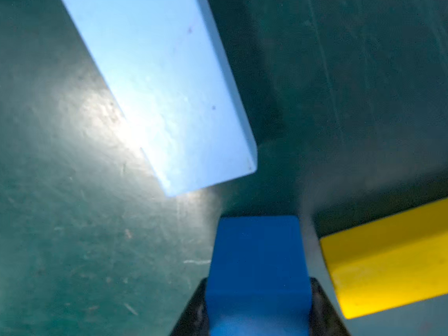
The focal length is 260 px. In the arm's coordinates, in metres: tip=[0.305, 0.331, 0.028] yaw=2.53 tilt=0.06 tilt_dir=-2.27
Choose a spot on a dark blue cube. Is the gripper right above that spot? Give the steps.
Dark blue cube: pixel (258, 259)
Going straight down, the gripper lands at: (263, 307)
Offset right in the picture ≈ -0.003 m
Offset up in the picture ≈ 0.024 m
Picture right, in the arm's axes = (cos(yaw), sin(yaw)) = (cos(2.53), sin(2.53)) = (-0.819, 0.574)
Picture up, in the arm's axes = (-sin(yaw), cos(yaw)) = (-0.574, -0.819)
Move = offset right × picture right + offset up × picture up = -0.003 × (-0.819, 0.574) + 0.024 × (-0.574, -0.819) = (-0.011, -0.021) m
New position = tip + move = (0.305, 0.331) + (-0.011, -0.021) = (0.294, 0.310) m
Distance to move = √((-0.011)² + (-0.021)²) = 0.024 m
Lined up (within 0.02 m)? 0.024 ≥ 0.02, so no
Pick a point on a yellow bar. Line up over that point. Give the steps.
Yellow bar: pixel (418, 251)
Going straight down, the gripper lands at: (263, 307)
Offset right in the picture ≈ 0.050 m
Offset up in the picture ≈ 0.023 m
Picture right, in the arm's axes = (cos(yaw), sin(yaw)) = (cos(2.53), sin(2.53)) = (-0.819, 0.574)
Picture up, in the arm's axes = (-sin(yaw), cos(yaw)) = (-0.574, -0.819)
Move = offset right × picture right + offset up × picture up = 0.050 × (-0.819, 0.574) + 0.023 × (-0.574, -0.819) = (-0.054, 0.010) m
New position = tip + move = (0.305, 0.331) + (-0.054, 0.010) = (0.251, 0.341) m
Distance to move = √((-0.054)² + 0.010²) = 0.055 m
Lined up already (within 0.02 m)? 0.055 ≥ 0.02, so no
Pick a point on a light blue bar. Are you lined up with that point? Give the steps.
Light blue bar: pixel (152, 60)
Going straight down, the gripper lands at: (263, 307)
Offset right in the picture ≈ -0.029 m
Offset up in the picture ≈ 0.078 m
Picture right, in the arm's axes = (cos(yaw), sin(yaw)) = (cos(2.53), sin(2.53)) = (-0.819, 0.574)
Picture up, in the arm's axes = (-sin(yaw), cos(yaw)) = (-0.574, -0.819)
Move = offset right × picture right + offset up × picture up = -0.029 × (-0.819, 0.574) + 0.078 × (-0.574, -0.819) = (-0.021, -0.081) m
New position = tip + move = (0.305, 0.331) + (-0.021, -0.081) = (0.284, 0.250) m
Distance to move = √((-0.021)² + (-0.081)²) = 0.084 m
Lined up (within 0.02 m)? 0.084 ≥ 0.02, so no
